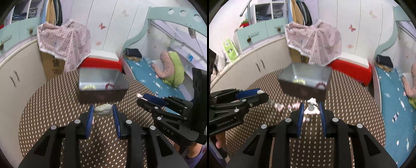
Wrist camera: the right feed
farther-by the spot at 297,41 vs the pink charm at 312,110: 0.740 metres.
point-to-point distance the spot at 363,120–the pink charm at 312,110: 0.167 metres.
the spot at 256,59 minus the spot at 363,120 depth: 0.496 metres.
less depth (the spot at 261,112 vs the spot at 358,39): The spot at 261,112.
camera-to-spot at 250,126 distance: 0.170 metres.
the spot at 290,93 depth from viewpoint: 0.248 metres.
true distance the spot at 256,59 to the spot at 250,126: 0.754 metres.
